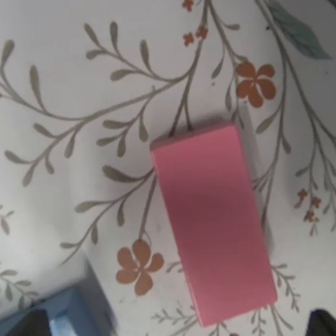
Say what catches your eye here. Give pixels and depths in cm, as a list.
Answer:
- lone pink block (213, 223): 10.6 cm

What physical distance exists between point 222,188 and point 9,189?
0.073 m

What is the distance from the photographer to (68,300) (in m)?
0.115

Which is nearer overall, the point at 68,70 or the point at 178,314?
the point at 68,70

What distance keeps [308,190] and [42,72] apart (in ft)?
0.341

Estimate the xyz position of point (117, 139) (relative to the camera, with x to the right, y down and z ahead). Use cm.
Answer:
(-1.8, -1.0, 11.4)

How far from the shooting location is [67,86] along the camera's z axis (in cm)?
10.9

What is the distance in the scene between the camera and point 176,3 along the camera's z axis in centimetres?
10.6

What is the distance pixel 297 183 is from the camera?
12.2cm

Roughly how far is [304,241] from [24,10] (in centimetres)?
12.7

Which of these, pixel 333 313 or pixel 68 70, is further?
pixel 333 313

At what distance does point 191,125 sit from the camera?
0.115 m

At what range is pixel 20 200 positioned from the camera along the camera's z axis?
0.380 ft

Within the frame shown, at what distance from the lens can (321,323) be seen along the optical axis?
0.089 metres

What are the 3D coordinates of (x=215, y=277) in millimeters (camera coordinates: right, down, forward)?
(16, 34, 110)

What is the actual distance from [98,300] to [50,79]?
0.077m

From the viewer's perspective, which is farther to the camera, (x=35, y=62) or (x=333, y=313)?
(x=333, y=313)

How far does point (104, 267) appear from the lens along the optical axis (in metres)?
0.123
